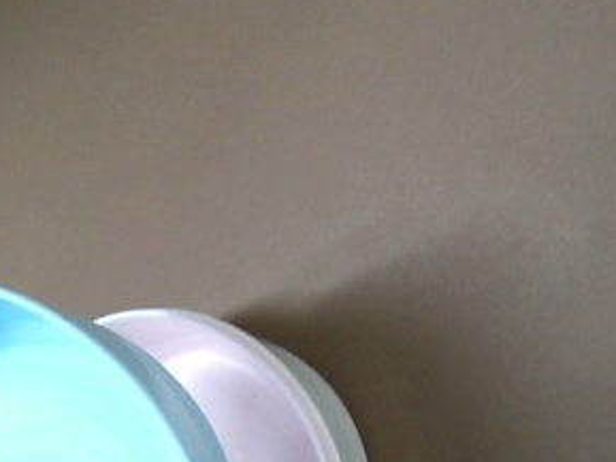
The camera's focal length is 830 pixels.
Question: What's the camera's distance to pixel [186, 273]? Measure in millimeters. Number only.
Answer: 292

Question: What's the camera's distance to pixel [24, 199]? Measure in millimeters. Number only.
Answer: 327

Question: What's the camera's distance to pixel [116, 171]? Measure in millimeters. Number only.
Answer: 308

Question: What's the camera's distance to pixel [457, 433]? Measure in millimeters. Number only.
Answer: 247

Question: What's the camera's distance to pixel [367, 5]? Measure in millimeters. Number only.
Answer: 270

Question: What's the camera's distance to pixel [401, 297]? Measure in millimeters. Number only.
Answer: 258

